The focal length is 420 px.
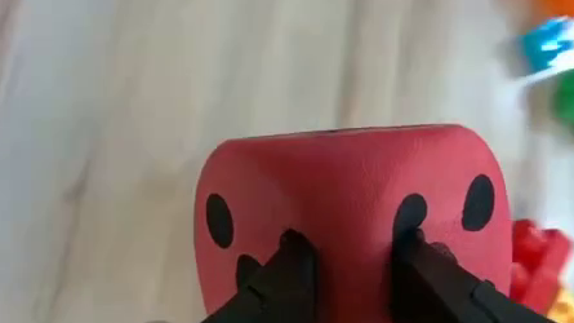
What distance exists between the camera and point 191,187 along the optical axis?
0.235 m

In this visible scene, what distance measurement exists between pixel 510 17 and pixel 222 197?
0.304 m

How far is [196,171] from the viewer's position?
0.777ft

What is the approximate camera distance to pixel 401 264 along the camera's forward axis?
0.274 feet

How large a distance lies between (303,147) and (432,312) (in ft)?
0.166

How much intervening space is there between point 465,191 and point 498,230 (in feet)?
0.065

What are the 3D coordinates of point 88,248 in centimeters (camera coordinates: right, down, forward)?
(-9.9, 4.4, 21.6)

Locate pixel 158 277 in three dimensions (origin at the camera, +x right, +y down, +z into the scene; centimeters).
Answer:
(-6.8, 6.1, 22.4)

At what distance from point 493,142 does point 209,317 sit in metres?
0.297

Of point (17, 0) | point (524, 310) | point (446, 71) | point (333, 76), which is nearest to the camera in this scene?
point (524, 310)

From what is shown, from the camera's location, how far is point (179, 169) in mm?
234

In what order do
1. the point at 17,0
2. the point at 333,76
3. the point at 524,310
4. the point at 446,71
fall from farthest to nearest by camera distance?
the point at 446,71 > the point at 333,76 > the point at 17,0 > the point at 524,310

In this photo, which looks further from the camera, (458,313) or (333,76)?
(333,76)

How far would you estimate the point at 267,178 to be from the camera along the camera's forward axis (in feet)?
0.355

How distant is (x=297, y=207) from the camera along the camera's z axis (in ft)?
0.323

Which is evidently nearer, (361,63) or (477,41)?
(361,63)

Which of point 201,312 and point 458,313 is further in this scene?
point 201,312

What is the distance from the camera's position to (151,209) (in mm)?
227

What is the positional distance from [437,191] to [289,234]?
3.8cm

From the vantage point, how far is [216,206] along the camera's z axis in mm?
135

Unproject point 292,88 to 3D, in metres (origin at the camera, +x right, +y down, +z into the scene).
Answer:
(0.004, -0.044, 0.260)

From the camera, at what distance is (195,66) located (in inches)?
9.57

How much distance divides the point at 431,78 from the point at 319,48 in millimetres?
86
